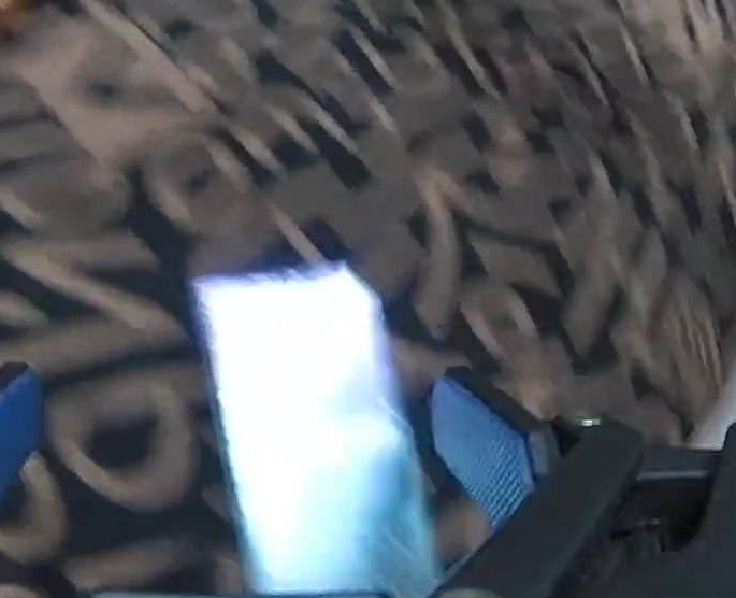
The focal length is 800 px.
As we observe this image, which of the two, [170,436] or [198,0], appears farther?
[198,0]

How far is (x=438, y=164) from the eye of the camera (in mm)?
270

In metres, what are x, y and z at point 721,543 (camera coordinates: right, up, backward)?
(0.036, -0.025, -0.072)

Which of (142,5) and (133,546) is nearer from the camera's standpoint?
(133,546)

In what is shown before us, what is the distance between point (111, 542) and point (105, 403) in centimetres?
3.7

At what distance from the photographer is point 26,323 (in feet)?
0.660

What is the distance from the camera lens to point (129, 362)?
206 millimetres

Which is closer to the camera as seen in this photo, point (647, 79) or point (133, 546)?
point (133, 546)

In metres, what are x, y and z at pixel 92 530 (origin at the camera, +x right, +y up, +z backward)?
(-0.065, -0.059, -0.184)

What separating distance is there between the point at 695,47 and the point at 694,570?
0.344 metres

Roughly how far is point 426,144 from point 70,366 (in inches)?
5.54

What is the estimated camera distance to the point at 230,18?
0.273 metres

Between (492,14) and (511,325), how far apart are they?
5.56 inches

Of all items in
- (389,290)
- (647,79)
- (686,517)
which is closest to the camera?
(686,517)

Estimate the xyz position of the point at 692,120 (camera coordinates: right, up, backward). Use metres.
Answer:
(0.145, 0.072, -0.326)

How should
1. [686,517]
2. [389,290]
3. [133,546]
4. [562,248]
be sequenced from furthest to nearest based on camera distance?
[562,248]
[389,290]
[133,546]
[686,517]

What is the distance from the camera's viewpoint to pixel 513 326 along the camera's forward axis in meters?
0.250

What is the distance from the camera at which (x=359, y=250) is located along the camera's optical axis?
24.5cm

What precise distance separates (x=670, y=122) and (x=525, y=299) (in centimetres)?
12.6

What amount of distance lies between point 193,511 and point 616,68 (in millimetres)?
250

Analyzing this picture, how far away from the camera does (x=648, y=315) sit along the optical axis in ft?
0.884

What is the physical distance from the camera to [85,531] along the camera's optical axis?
0.184 meters

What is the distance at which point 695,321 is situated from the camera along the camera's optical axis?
275 mm
